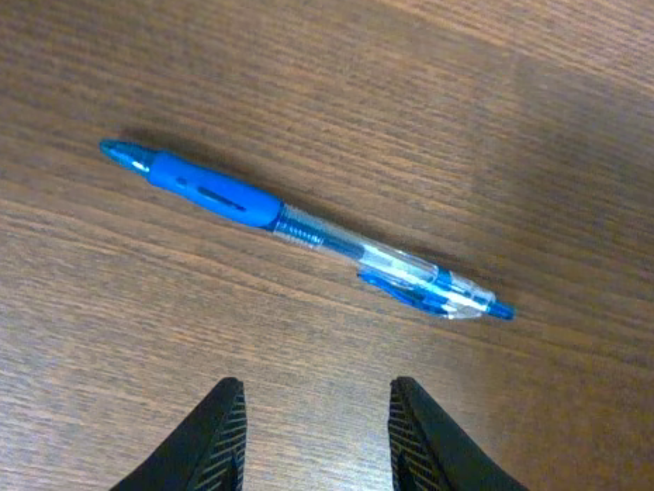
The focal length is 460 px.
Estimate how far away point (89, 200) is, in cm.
14.5
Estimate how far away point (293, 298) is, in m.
0.156
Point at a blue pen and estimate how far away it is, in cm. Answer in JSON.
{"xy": [429, 287], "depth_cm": 15.3}
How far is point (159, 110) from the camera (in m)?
0.147
